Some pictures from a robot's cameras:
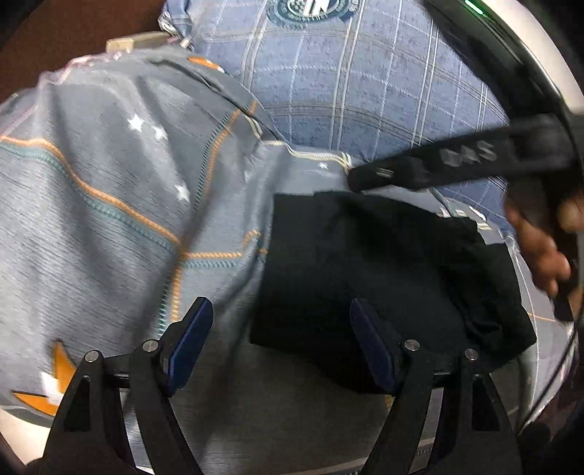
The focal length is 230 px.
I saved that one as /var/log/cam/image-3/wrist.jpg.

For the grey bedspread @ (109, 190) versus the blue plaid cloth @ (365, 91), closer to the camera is the grey bedspread.
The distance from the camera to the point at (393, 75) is 26.9 cm.
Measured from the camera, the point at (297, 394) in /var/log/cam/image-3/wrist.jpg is 11.0 cm away.
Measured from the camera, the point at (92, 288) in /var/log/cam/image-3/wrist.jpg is 8.7 cm away.
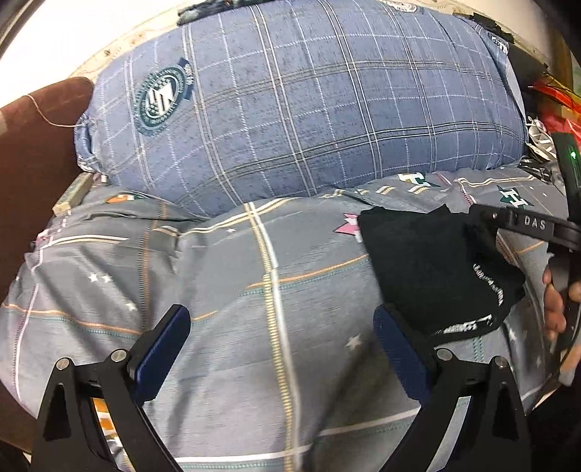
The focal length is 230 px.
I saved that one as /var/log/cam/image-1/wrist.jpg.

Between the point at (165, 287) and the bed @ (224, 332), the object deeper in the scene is the point at (165, 287).
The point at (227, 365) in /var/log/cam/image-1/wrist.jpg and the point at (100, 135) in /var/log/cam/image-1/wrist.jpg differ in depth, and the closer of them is the point at (227, 365) in /var/log/cam/image-1/wrist.jpg.
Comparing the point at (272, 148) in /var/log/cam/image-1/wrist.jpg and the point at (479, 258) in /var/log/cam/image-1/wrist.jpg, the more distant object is the point at (272, 148) in /var/log/cam/image-1/wrist.jpg.
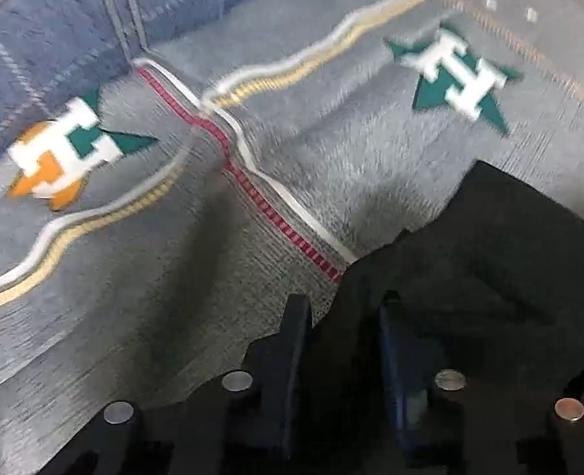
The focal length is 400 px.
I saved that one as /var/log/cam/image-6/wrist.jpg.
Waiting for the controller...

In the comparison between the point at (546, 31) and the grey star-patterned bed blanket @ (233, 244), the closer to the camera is the grey star-patterned bed blanket @ (233, 244).
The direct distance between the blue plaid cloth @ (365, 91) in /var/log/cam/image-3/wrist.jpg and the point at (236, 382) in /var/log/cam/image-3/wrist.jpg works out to 40.7 cm.
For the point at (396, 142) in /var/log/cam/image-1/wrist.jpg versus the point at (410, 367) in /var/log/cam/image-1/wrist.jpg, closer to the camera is the point at (410, 367) in /var/log/cam/image-1/wrist.jpg.
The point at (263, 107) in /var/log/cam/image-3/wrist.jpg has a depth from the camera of 32.6 cm.
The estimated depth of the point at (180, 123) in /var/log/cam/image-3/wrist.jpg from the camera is 18.1 cm.
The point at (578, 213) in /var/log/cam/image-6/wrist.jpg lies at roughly 18.6 cm from the camera.
